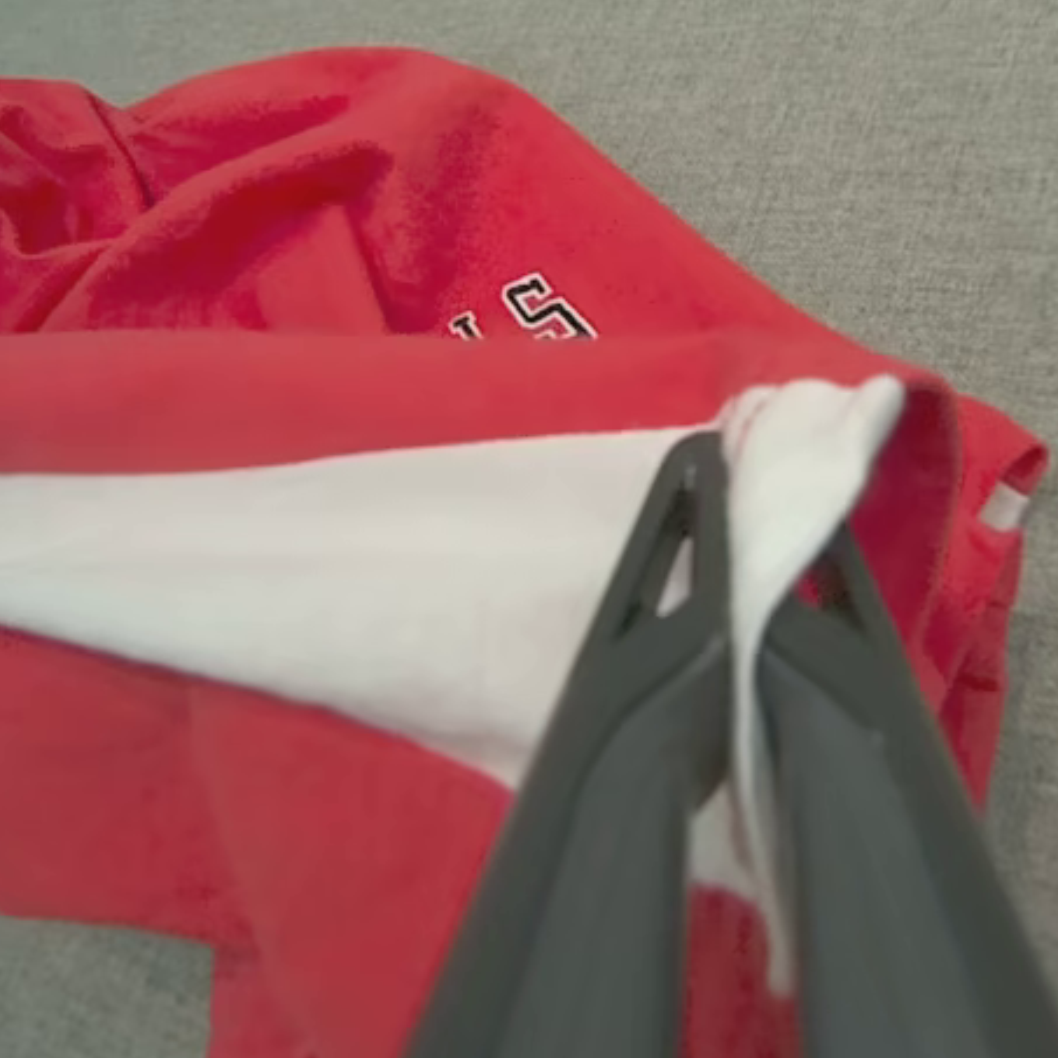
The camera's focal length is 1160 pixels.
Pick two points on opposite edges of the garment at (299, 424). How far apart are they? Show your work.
Actual size: about 15.9 cm
Endpoints: (31, 914), (492, 75)
Size in the image = sqrt((492 - 31)^2 + (914 - 75)^2) = 957 px
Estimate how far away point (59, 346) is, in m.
0.171
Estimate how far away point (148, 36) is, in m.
0.342
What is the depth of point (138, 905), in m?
0.153
